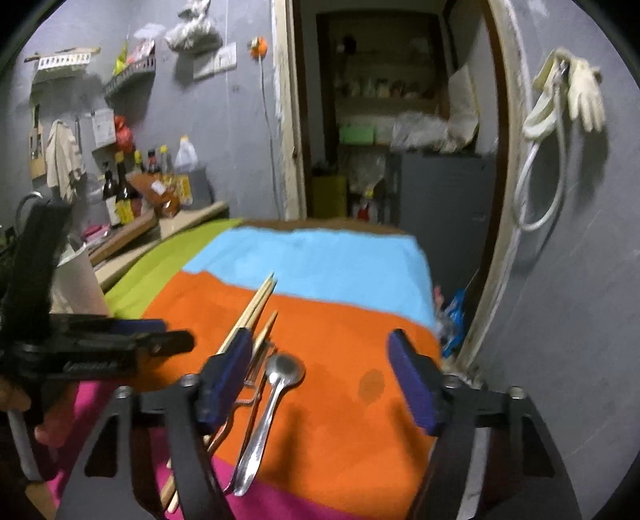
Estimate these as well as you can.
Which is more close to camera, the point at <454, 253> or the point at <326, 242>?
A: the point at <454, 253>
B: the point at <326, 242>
B
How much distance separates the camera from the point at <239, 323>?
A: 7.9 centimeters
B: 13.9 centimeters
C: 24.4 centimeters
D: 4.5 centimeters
C
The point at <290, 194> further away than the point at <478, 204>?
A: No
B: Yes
A
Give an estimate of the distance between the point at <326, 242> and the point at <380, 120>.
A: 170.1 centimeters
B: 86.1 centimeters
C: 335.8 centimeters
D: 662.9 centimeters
A
